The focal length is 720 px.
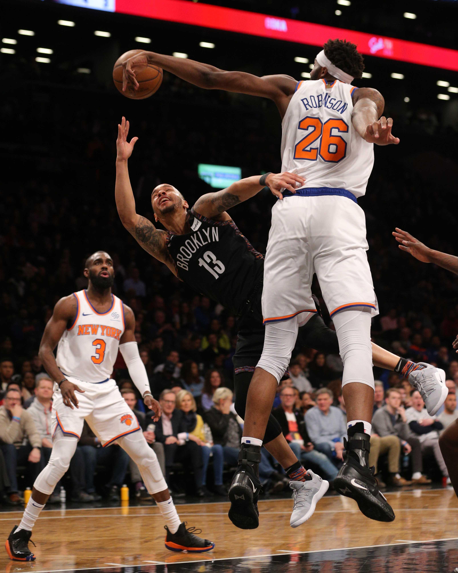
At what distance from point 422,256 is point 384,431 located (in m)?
6.17

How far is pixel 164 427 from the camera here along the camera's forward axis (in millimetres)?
9344

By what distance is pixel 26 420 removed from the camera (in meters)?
8.57

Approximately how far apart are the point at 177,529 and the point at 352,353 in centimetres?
307

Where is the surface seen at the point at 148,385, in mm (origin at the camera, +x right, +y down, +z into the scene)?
(-695, 854, 6238)

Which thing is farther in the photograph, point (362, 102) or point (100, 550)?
point (100, 550)

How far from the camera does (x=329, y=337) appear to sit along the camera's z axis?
4.23m

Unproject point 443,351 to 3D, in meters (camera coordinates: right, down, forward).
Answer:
(4.15, 1.25, 13.98)

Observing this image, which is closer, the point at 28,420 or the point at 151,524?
the point at 151,524

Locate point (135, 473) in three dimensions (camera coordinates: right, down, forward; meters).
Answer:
(-1.16, 2.34, 9.03)

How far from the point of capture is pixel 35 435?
853cm

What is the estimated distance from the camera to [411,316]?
1614 centimetres

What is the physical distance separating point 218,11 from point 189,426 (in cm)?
1025

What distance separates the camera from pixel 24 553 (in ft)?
18.1

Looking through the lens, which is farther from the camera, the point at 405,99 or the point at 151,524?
the point at 405,99

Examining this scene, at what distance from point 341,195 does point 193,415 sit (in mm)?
6397

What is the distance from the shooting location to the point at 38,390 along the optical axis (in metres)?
8.79

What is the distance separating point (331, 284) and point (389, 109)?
22.7 m

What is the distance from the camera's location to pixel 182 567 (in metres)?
5.06

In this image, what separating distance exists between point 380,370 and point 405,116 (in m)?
13.6

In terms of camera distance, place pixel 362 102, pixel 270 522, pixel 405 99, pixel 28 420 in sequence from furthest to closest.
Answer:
pixel 405 99 → pixel 28 420 → pixel 270 522 → pixel 362 102

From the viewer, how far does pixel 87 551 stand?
572 cm

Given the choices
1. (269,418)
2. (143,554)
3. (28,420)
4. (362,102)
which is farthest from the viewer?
(28,420)
